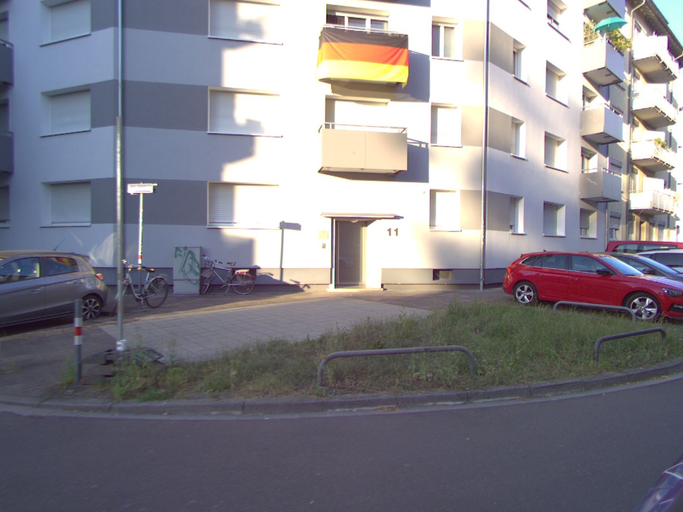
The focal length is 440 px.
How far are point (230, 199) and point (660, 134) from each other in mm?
25485

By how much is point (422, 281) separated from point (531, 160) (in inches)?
268

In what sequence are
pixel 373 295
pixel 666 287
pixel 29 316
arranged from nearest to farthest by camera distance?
pixel 29 316 < pixel 666 287 < pixel 373 295

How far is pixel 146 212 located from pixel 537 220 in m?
14.4

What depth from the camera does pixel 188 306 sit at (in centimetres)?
1045

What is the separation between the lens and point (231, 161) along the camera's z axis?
13.4 meters

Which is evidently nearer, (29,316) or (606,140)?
(29,316)

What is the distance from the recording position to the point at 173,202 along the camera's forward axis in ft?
42.9

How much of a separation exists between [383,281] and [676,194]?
83.1ft

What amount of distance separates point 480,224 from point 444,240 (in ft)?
4.61

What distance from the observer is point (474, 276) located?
15.2 m

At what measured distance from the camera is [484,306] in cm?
1001

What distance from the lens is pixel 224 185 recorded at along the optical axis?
13732 millimetres

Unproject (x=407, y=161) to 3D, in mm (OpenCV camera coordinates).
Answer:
(2016, -2791, 13560)

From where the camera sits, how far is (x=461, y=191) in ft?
49.6

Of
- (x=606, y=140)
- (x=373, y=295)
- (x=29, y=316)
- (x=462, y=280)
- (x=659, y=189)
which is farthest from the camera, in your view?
(x=659, y=189)

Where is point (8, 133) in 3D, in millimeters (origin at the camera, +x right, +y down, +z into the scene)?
(-11594, -4096, 14865)

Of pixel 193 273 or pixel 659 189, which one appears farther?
pixel 659 189

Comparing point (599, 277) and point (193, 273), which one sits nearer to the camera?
point (599, 277)

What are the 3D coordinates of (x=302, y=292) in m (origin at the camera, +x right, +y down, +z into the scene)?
(-1.21, 1.08, 13.54)

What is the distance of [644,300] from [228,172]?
11.3 m

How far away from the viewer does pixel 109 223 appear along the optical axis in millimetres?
12869

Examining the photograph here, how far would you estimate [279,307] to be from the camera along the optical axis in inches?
416
